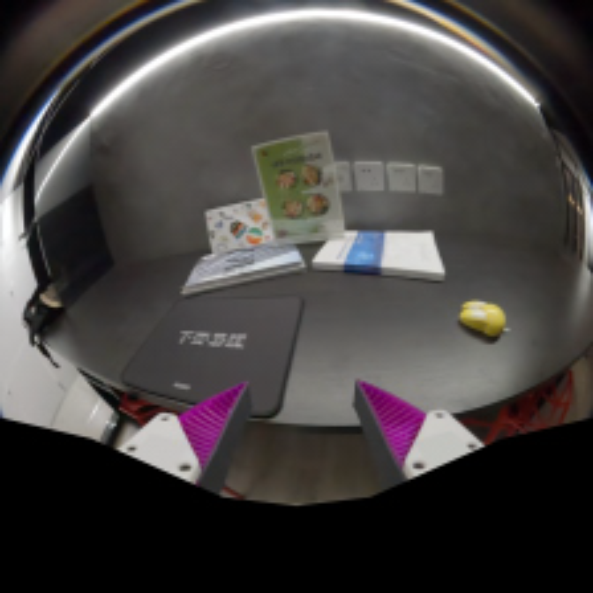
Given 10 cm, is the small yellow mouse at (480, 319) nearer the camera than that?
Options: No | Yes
No
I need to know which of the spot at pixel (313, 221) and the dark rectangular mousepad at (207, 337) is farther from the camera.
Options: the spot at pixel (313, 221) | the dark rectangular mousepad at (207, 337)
the spot at pixel (313, 221)
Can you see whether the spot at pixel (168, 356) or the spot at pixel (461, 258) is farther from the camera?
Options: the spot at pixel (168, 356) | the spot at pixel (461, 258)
the spot at pixel (461, 258)
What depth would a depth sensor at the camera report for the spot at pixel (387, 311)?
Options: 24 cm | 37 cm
37 cm
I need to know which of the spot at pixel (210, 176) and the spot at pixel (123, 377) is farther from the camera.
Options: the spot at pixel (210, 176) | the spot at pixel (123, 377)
the spot at pixel (210, 176)
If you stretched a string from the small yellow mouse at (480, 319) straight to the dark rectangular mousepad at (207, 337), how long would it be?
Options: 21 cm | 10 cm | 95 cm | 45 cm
45 cm
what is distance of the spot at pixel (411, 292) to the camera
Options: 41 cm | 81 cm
41 cm
